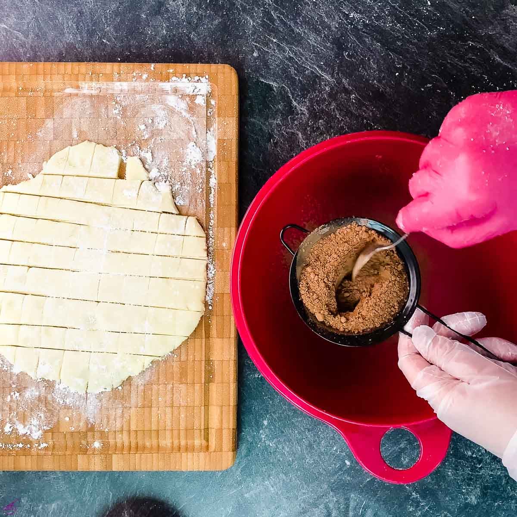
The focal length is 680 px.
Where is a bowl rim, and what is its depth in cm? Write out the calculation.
Position in the image: (238, 259)
Opposite edges: (284, 395), (315, 145)
Size in the image = sqrt((315 - 284)^2 + (395 - 145)^2) = 252 px
Real size: about 20.4 cm
Depth = focal length * real size / size in the image = 680 * 20.4 / 252 = 55.0 cm
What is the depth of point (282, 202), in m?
0.58
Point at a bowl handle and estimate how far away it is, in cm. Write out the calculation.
Position in the image: (374, 458)
Opposite edges: (348, 445), (446, 451)
Size in the image = sqrt((446 - 348)^2 + (451 - 445)^2) = 98 px
Real size: about 8.0 cm
Depth = focal length * real size / size in the image = 680 * 8.0 / 98 = 55.5 cm
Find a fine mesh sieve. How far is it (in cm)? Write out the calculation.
Position in the image: (378, 331)
Opposite edges: (280, 240), (486, 350)
Size in the image = sqrt((486 - 280)^2 + (350 - 240)^2) = 234 px
Real size: about 19.7 cm
Depth = focal length * real size / size in the image = 680 * 19.7 / 234 = 57.2 cm
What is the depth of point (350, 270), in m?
0.58
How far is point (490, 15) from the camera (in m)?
0.64
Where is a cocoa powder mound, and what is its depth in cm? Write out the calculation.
Position in the image: (357, 294)
Opposite edges: (310, 250), (395, 315)
Size in the image = sqrt((395 - 310)^2 + (315 - 250)^2) = 107 px
Real size: about 8.9 cm
Depth = focal length * real size / size in the image = 680 * 8.9 / 107 = 56.6 cm
